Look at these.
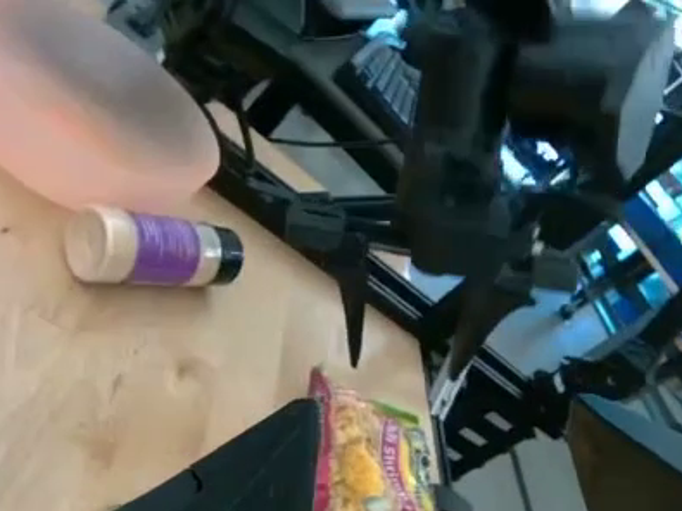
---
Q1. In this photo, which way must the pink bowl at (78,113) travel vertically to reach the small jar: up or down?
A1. down

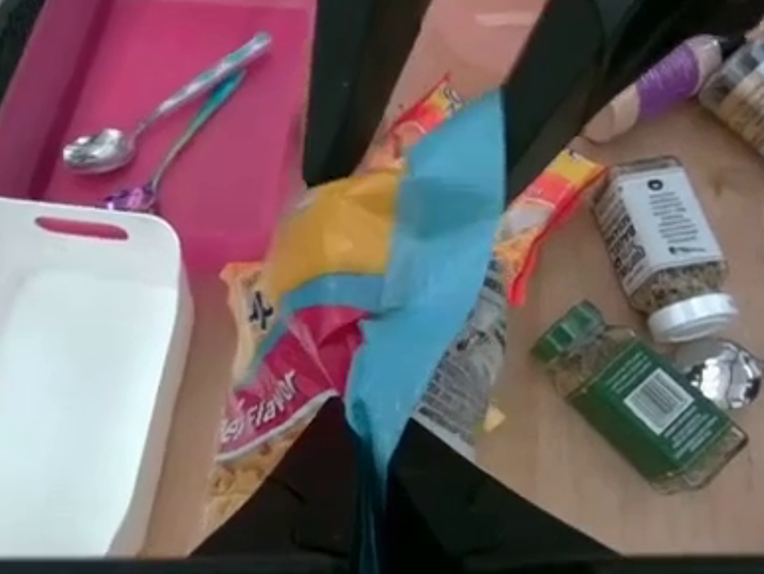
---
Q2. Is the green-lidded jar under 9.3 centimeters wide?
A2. yes

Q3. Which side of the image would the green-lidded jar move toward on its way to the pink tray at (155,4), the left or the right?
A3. left

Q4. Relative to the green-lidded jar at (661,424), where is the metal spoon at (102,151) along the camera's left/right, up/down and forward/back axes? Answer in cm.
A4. 32.1 centimeters to the left, then 16.8 centimeters up, then 11.8 centimeters forward

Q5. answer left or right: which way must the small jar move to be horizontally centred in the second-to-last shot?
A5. right

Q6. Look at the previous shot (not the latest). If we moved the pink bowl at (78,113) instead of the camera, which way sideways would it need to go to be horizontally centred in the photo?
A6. right

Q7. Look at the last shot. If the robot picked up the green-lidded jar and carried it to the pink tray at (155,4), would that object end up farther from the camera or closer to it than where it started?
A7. farther

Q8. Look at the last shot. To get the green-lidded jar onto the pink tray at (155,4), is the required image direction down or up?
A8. up

